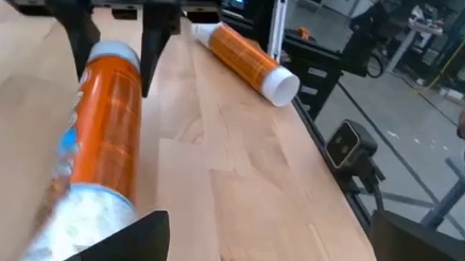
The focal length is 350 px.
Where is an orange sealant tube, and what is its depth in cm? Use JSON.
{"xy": [271, 79], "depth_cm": 46.6}
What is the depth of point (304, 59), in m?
0.762
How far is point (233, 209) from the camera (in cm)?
29.0
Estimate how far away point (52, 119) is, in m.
0.294
